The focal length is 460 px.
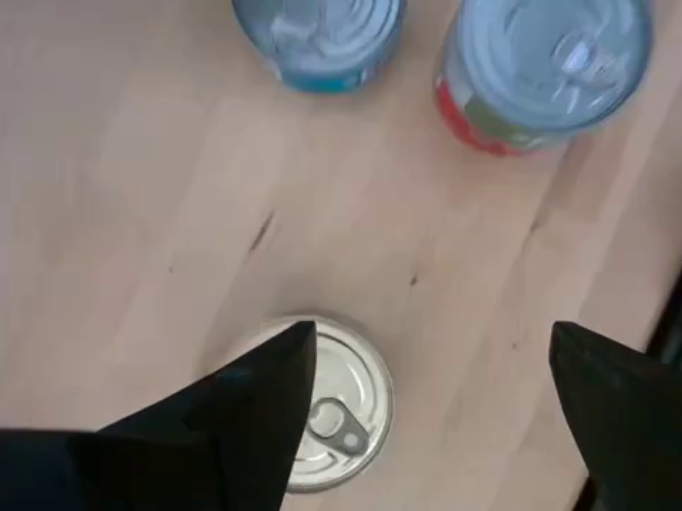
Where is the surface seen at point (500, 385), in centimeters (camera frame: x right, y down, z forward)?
(9.4, 7.6, 26.3)

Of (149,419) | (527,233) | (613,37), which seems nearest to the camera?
(149,419)

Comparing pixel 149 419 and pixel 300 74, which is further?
pixel 300 74

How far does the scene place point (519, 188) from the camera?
0.843 ft

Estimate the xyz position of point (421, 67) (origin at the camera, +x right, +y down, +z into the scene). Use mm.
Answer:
(45, -105, 255)

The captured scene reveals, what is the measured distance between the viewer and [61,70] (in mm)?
258

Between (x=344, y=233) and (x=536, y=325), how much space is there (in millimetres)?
124

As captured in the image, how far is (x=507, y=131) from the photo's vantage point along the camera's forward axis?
0.207m

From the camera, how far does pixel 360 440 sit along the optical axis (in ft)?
0.718

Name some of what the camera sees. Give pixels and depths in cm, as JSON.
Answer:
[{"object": "gold-lidded can", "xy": [328, 409], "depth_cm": 21.9}]

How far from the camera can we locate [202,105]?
0.846 ft

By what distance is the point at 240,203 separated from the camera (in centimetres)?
26.1

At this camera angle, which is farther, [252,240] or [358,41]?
[252,240]

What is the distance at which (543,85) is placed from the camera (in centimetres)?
19.5

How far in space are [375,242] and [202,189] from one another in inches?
3.94

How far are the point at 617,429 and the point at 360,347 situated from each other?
0.146 m

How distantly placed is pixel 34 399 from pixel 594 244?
1.085 feet

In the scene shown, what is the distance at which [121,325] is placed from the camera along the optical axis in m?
0.265
